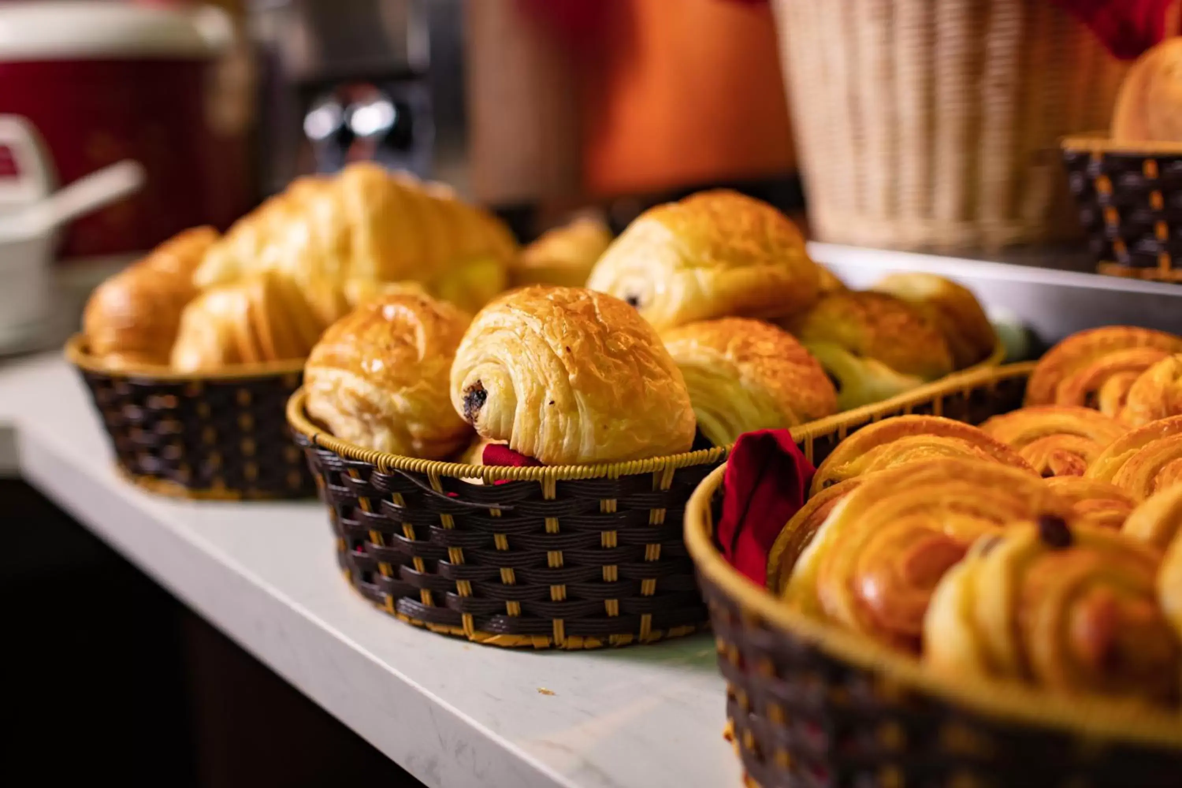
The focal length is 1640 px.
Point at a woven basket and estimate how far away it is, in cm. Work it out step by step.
Location: (199, 428)
Endpoints: (66, 357), (303, 458)
Apparent span = sqrt((303 - 66)^2 + (458 - 357)^2) = 258 px
Real span: about 13.6 cm
Depth = focal length * real span / apparent span = 1640 * 13.6 / 258 = 86.4 cm
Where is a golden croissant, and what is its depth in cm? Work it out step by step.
Location: (368, 239)
Endpoints: (216, 244), (514, 244)
Apparent span = 514 - 216 = 298 px
Real span: about 16.5 cm
Depth = focal length * real span / apparent span = 1640 * 16.5 / 298 = 90.8 cm
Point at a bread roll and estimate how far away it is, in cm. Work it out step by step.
Location: (570, 380)
Endpoints: (459, 349), (693, 415)
Apparent span = sqrt((693 - 459)^2 + (415 - 349)^2) = 243 px
Real span: about 9.6 cm
Depth = focal length * real span / apparent span = 1640 * 9.6 / 243 = 64.8 cm
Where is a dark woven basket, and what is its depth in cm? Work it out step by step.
Location: (514, 543)
Endpoints: (330, 512), (692, 572)
Apparent span = sqrt((692 - 330)^2 + (572 - 512)^2) = 367 px
Real span: about 14.7 cm
Depth = focal length * real span / apparent span = 1640 * 14.7 / 367 = 65.7 cm
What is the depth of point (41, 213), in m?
1.211
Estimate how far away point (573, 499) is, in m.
0.637
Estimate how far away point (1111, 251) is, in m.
0.773
